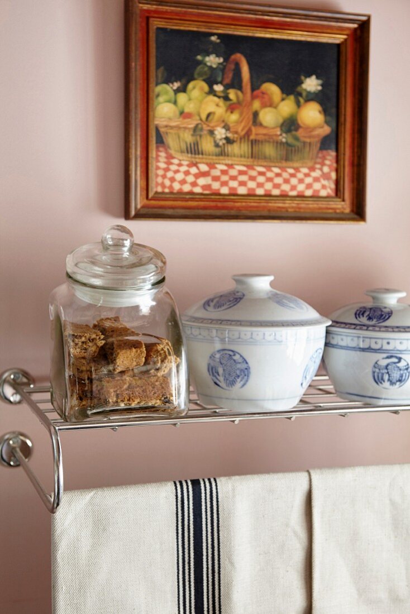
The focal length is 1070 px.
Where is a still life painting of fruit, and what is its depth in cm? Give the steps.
Position in the image: (244, 114)
Edges: (150, 94), (336, 134)
Span in pixels = √((336 − 150)² + (134 − 94)²) = 190 px
Real span ≈ 25.4 cm
Distance = focal length × real span / span in pixels = 1070 × 25.4 / 190 = 143.0 cm
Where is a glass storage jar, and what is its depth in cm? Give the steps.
Position in the image: (116, 334)
Edges: (110, 227), (120, 415)
Span in pixels = √((120 − 110)² + (415 − 227)²) = 188 px
Real span ≈ 20.9 cm
Distance = focal length × real span / span in pixels = 1070 × 20.9 / 188 = 119.0 cm
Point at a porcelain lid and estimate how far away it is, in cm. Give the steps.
Position in the image: (254, 307)
Edges: (190, 307), (330, 321)
Span in pixels = √((330 − 190)² + (321 − 307)²) = 141 px
Real span ≈ 16.6 cm
Distance = focal length × real span / span in pixels = 1070 × 16.6 / 141 = 126.0 cm
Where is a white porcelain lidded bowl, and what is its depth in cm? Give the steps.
Position in the image: (253, 347)
Edges: (188, 351), (323, 341)
Span in pixels = √((323 − 188)² + (351 − 341)²) = 135 px
Real span ≈ 15.7 cm
Distance = focal length × real span / span in pixels = 1070 × 15.7 / 135 = 124.4 cm
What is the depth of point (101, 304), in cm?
119.8
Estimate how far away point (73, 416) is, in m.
1.160
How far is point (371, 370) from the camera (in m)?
1.287
